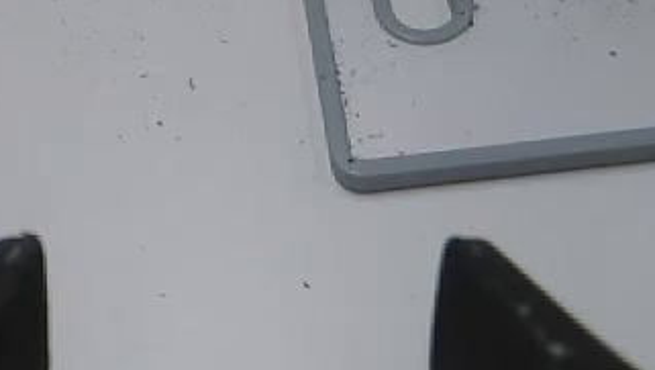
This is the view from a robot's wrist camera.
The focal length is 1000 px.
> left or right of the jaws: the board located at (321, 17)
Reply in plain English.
Right, judging by the image.
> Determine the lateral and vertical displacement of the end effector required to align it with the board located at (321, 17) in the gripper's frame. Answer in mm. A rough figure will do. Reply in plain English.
Move the gripper 38 mm right and 61 mm down.
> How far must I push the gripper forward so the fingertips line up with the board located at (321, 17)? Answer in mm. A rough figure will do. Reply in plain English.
About 294 mm, forward only.
